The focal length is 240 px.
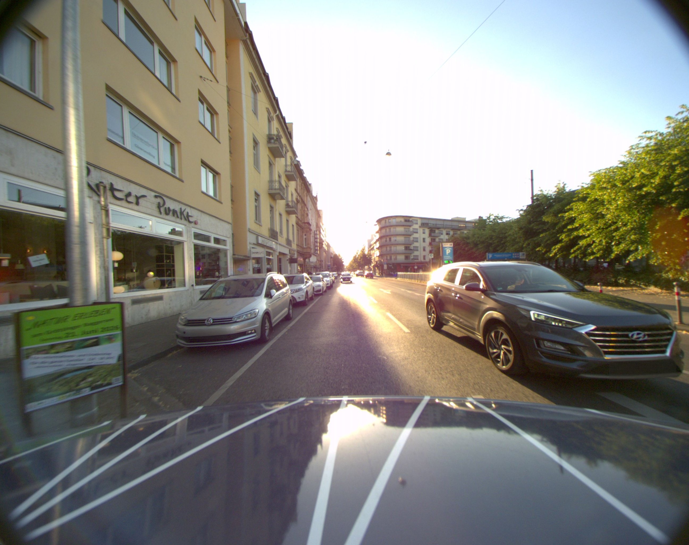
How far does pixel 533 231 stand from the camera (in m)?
22.2

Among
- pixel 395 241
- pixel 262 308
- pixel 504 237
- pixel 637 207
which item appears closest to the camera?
pixel 262 308

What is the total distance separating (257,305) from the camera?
559 centimetres

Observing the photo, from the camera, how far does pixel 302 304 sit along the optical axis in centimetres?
1133

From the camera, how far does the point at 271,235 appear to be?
20.6 metres

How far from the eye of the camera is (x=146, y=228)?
786cm

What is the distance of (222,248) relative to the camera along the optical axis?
12.8 meters

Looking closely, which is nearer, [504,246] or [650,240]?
[650,240]

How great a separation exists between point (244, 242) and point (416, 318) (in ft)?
40.2

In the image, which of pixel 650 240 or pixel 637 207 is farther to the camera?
pixel 637 207

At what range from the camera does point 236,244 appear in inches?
621

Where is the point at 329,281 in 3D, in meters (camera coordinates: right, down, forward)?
(-1.52, 0.55, 22.68)

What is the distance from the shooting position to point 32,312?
4989mm

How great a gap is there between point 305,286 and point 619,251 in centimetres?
1712

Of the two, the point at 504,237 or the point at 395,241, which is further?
the point at 395,241

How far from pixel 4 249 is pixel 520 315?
70.8 ft

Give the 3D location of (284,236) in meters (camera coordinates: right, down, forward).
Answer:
(-6.50, -4.07, 25.54)

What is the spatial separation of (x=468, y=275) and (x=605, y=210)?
52.0 feet

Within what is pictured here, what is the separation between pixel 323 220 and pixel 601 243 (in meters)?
67.6

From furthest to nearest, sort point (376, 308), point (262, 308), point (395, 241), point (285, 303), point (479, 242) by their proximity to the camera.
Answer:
point (395, 241)
point (479, 242)
point (376, 308)
point (285, 303)
point (262, 308)

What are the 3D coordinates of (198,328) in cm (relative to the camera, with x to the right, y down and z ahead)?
(-291, 105, 477)

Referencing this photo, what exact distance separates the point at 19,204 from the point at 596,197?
23.7 metres

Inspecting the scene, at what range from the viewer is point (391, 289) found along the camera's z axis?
2122 centimetres
